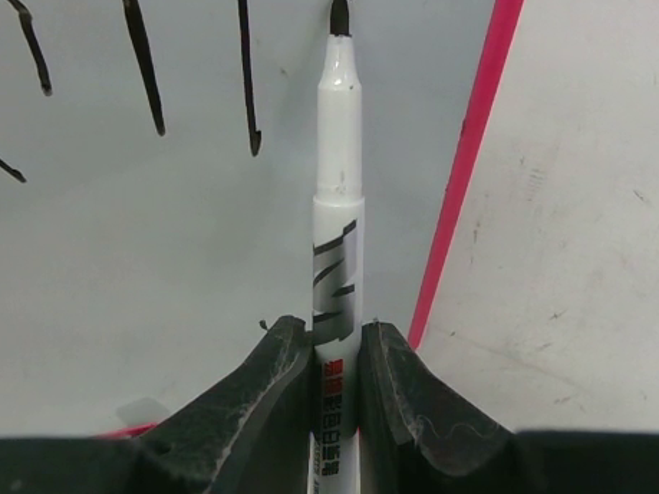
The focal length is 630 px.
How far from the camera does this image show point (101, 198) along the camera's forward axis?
262 mm

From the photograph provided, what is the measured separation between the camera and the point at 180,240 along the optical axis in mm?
258

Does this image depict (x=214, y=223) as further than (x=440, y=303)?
No

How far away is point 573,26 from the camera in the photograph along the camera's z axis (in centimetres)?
31.1

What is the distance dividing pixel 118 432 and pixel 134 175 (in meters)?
0.105

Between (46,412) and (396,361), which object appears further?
(46,412)

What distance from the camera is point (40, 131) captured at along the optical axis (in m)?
0.270

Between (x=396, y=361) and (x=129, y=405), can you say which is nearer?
(x=396, y=361)

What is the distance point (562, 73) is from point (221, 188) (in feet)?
0.582

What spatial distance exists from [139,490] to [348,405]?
99 mm

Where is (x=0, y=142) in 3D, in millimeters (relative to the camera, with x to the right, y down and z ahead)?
(-139, -44, 267)

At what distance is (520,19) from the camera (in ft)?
1.011

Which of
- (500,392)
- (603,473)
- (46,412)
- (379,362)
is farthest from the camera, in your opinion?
(500,392)

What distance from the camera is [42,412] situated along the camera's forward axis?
241 mm

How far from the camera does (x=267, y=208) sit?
10.37 inches

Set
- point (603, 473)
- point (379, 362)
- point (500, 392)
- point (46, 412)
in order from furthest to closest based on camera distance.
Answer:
point (500, 392), point (46, 412), point (379, 362), point (603, 473)

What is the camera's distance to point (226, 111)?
27.7 cm

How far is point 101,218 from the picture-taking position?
0.259 m

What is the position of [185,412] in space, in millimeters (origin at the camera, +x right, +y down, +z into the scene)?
(-20, 23, 87)

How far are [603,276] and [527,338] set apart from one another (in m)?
0.050

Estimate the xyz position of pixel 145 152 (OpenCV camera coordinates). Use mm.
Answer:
(-78, -40, 269)

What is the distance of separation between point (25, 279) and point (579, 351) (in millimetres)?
245
